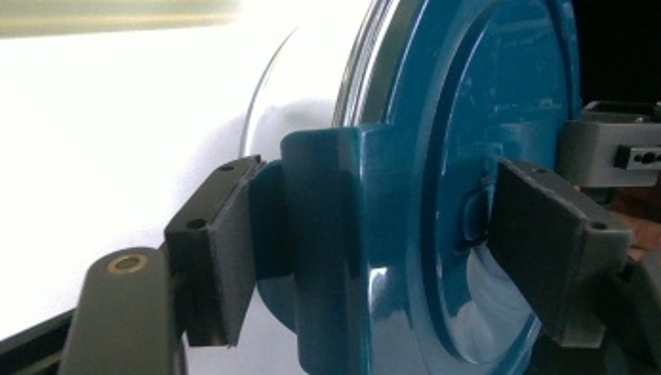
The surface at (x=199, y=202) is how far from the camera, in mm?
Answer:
83
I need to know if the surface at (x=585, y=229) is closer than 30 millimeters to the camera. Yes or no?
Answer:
no
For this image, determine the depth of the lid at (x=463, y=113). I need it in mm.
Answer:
97
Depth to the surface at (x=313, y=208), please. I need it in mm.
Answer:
83
